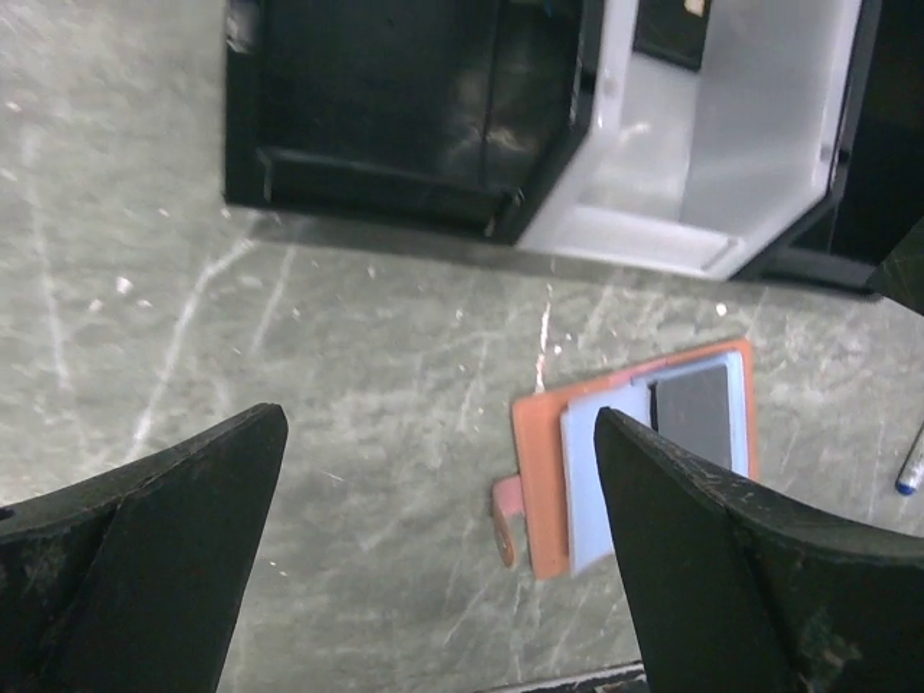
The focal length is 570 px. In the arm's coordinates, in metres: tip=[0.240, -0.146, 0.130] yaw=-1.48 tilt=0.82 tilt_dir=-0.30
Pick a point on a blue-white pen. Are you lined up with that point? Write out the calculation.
Blue-white pen: pixel (910, 480)
Spot straight below the gripper: (366, 360)
Error right in the image ≈ 0.401 m
Error up in the image ≈ -0.109 m
Image right, in the arm's axes = (cos(yaw), sin(yaw)) = (cos(-1.48), sin(-1.48)) = (0.091, -0.996)
Image up, in the arm's axes = (-sin(yaw), cos(yaw)) = (0.996, 0.091)
Move = error right × image right + error up × image up = 0.401 × (0.091, -0.996) + (-0.109) × (0.996, 0.091) = (-0.072, -0.409) m
Goal = tip + move = (0.240, -0.146) + (-0.072, -0.409) = (0.168, -0.555) m
Length of the move = √((-0.072)² + (-0.409)²) = 0.415 m
Lined up (within 0.02 m)? 0.415 ≥ 0.02, so no
